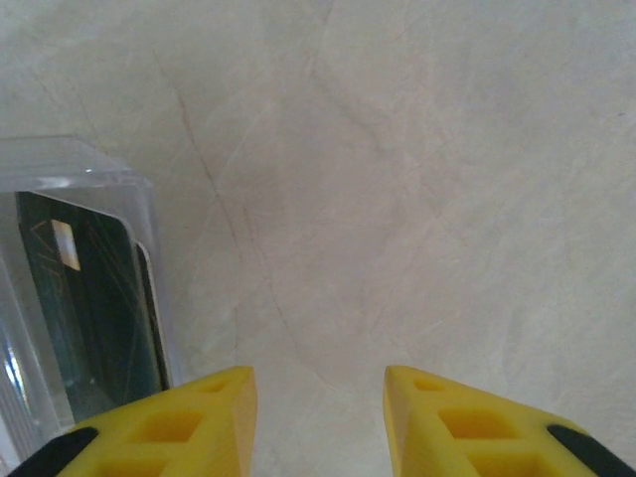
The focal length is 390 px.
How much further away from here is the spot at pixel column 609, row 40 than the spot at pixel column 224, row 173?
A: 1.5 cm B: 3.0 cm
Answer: B
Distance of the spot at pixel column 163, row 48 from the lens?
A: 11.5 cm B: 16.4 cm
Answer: A
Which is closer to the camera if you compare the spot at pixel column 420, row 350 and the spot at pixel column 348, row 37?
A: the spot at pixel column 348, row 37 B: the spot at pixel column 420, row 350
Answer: A
